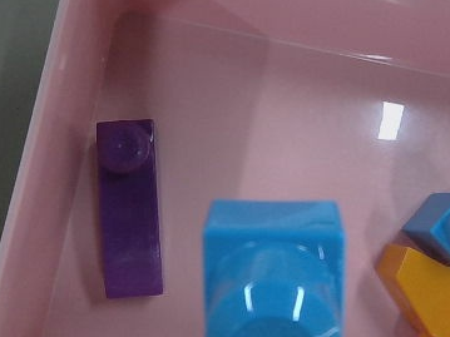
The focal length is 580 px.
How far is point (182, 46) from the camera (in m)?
0.366
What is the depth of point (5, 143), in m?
0.346
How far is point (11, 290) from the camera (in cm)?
25.9
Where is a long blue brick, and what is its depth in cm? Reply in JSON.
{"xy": [273, 302], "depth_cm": 12.6}
